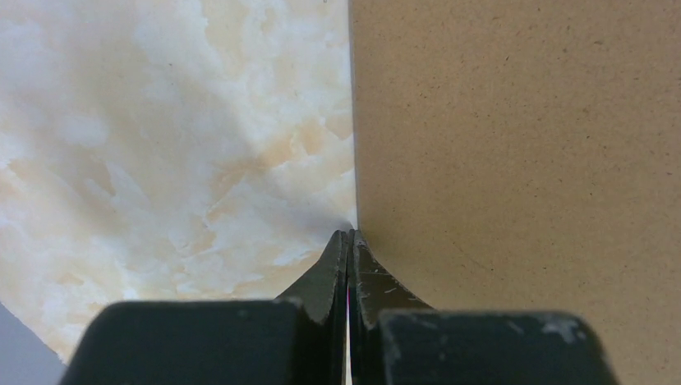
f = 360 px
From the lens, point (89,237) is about 15.4 centimetres away.
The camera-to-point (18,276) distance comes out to 16.2 centimetres.
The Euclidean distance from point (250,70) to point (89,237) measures 10.2 centimetres.
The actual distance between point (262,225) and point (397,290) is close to 8.1 centimetres.
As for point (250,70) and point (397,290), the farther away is point (250,70).
